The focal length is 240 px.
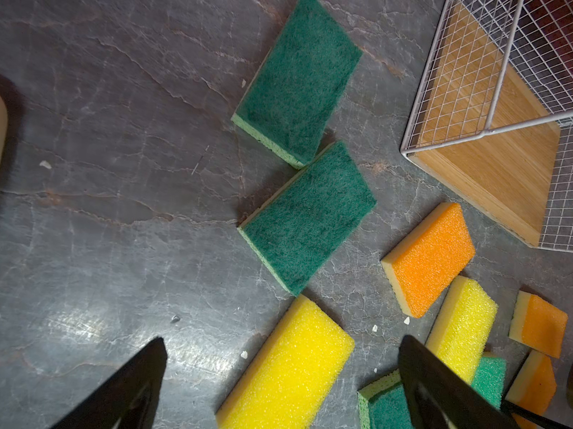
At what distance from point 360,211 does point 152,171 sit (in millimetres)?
177

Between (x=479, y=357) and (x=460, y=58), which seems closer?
(x=460, y=58)

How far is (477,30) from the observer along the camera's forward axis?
0.982 ft

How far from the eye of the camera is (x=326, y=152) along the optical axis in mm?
213

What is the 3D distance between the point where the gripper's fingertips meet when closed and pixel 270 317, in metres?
0.126

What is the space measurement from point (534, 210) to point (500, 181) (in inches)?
3.94

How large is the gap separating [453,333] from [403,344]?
259 mm

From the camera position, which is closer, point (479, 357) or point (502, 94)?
point (479, 357)

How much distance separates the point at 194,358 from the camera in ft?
0.620

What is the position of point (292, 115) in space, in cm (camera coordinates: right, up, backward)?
(0.4, 7.5, -19.5)

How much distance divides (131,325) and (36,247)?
2.95 inches

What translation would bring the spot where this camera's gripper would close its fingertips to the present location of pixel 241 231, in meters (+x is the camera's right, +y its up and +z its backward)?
(-0.032, 0.038, -0.094)

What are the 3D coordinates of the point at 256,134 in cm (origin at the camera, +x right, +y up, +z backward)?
(-2.5, 6.0, -19.4)

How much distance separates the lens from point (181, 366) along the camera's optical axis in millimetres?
185

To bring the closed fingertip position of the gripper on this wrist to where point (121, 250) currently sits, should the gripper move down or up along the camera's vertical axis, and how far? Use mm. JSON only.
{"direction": "up", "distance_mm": 27}

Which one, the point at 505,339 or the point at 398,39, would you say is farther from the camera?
the point at 505,339

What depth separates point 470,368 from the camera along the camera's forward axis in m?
0.299

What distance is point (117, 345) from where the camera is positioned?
167mm

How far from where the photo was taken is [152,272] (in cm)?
17.4

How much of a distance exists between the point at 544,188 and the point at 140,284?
21.56 inches

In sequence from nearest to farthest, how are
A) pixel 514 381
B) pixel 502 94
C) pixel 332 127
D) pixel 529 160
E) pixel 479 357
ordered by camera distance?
pixel 332 127 → pixel 479 357 → pixel 502 94 → pixel 529 160 → pixel 514 381

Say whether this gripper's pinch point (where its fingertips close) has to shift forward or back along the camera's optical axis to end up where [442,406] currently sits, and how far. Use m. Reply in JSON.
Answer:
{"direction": "back", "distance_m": 0.025}

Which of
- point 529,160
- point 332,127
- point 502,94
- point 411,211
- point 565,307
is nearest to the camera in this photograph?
point 332,127

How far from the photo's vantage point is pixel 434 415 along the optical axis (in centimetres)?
8.0

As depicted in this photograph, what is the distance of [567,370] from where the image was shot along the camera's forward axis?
18.13 inches

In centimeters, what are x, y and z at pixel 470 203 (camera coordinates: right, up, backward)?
(23.4, 1.3, -31.4)
